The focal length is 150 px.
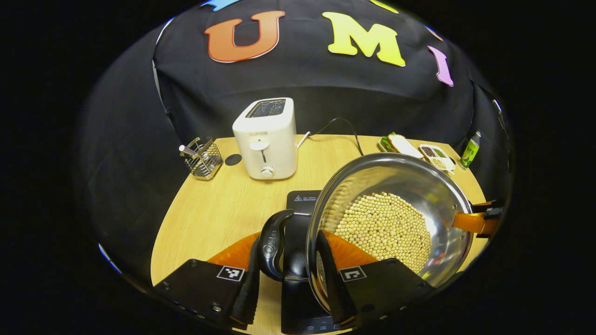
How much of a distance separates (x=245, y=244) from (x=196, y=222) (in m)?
0.256

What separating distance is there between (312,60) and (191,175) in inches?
23.22

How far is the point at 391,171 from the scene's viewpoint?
0.197 meters

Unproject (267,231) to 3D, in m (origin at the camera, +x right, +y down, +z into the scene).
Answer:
(-0.026, 0.062, 0.120)

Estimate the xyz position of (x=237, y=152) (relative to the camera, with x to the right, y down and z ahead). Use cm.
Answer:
(-19.4, -6.3, 46.1)

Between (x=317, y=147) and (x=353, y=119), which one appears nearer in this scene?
(x=317, y=147)

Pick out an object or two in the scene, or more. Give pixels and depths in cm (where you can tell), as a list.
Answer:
- wire utensil rack (202, 159)
- cable (357, 141)
- black induction cooktop (301, 201): 26.6 cm
- steel pot (433, 196)
- white toaster (266, 137): 27.4 cm

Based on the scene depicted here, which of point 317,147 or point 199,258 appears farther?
point 317,147

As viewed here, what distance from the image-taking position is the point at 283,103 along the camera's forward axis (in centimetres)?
35.1

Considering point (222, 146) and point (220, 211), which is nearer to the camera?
point (220, 211)

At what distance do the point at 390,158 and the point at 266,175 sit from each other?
0.848 feet

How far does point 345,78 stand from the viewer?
0.426 m

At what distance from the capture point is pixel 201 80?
38.5 cm

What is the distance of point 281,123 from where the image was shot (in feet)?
0.872

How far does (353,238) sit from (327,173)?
232 mm

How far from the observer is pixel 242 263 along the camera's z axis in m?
0.077

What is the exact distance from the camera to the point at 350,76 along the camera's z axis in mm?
418

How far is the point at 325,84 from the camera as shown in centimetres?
44.6
